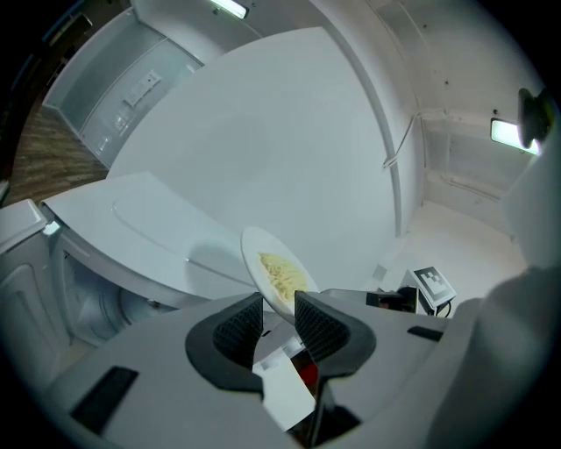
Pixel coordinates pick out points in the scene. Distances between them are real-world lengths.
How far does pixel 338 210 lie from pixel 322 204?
5.79 inches

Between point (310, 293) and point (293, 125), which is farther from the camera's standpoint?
point (293, 125)

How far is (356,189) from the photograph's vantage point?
74.7 cm

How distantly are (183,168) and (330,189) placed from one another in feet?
2.15

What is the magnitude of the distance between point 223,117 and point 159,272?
19.28 inches

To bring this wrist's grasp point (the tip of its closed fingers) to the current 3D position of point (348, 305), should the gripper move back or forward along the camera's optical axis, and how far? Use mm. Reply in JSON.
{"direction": "back", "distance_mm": 34}

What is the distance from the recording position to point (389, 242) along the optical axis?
142.1 centimetres

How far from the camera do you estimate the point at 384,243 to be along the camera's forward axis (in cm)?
132.4

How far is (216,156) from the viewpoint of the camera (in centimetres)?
39.3

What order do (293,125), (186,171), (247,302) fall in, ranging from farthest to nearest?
1. (293,125)
2. (186,171)
3. (247,302)

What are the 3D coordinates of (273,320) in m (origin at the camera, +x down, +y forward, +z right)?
(0.168, 0.208, -0.012)

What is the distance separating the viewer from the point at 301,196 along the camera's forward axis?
0.59 meters

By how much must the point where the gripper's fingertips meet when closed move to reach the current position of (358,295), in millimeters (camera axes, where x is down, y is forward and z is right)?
(31, 26, 87)

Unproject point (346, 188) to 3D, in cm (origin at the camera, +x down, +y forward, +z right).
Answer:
(-22.3, 70.4, 38.5)

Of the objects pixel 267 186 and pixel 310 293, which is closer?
pixel 310 293

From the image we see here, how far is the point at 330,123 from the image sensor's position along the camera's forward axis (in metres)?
0.51

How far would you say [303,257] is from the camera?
752mm

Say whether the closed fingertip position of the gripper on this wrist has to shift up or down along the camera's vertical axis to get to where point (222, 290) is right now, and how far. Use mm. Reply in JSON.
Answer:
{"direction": "down", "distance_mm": 24}

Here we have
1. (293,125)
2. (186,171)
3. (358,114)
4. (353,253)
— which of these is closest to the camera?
(186,171)

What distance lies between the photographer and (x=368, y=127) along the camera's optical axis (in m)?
0.62

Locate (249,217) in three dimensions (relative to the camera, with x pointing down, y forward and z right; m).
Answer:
(-0.035, 0.526, -0.124)

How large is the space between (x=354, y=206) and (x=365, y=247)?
21.57 inches

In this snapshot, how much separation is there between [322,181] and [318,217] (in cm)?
18.8

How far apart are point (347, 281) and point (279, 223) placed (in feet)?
3.55

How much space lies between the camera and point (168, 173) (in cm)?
34.2

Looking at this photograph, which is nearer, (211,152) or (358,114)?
(211,152)

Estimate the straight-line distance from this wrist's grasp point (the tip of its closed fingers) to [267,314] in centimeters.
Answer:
12.1
